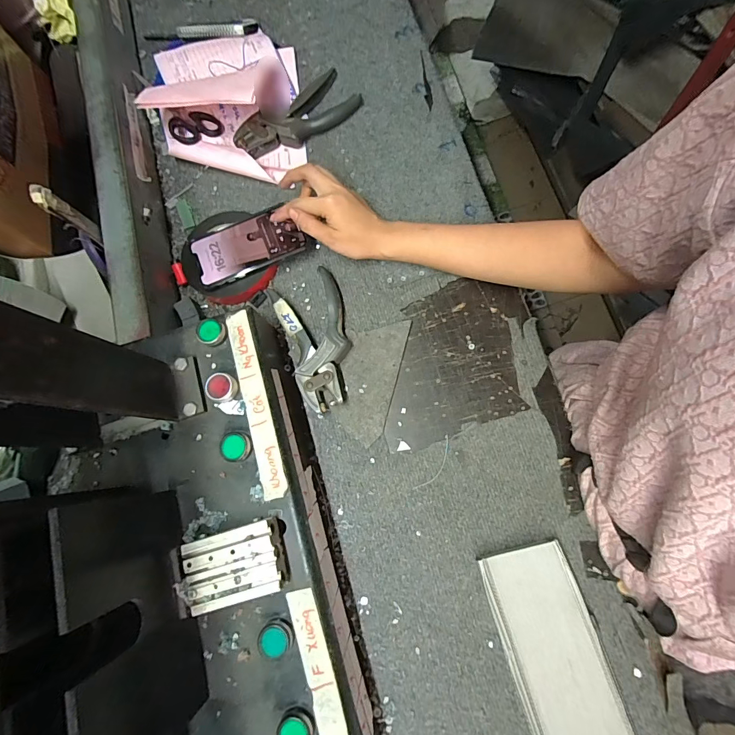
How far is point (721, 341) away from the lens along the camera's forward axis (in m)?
0.190

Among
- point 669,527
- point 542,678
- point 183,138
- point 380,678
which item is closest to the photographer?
point 669,527

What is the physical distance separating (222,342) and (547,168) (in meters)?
1.448

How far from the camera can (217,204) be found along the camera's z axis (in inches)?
20.82

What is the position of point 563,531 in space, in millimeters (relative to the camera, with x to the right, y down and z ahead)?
(204, 171, 404)

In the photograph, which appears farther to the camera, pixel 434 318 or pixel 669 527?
pixel 434 318

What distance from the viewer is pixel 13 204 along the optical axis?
404mm

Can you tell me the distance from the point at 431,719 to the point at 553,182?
5.053 ft

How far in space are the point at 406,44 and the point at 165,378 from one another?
0.558m

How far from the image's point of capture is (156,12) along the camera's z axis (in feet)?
1.960

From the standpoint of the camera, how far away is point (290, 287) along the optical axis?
494 mm

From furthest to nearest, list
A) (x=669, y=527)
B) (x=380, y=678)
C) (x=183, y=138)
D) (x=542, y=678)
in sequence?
(x=183, y=138) > (x=380, y=678) > (x=542, y=678) > (x=669, y=527)

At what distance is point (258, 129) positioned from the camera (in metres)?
0.519

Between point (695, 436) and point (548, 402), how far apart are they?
0.776ft

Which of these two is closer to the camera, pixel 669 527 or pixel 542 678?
pixel 669 527

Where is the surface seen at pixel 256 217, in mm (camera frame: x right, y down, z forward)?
(-138, -186, 482)

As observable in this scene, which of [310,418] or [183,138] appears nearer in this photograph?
[310,418]

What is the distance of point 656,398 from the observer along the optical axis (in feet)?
0.745

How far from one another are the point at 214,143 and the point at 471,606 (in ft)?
2.119

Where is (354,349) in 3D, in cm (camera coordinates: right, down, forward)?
(-1.6, -2.2, 46.9)

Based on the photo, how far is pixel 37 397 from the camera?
235 millimetres

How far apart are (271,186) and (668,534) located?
551mm

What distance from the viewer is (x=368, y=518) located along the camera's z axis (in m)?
0.430
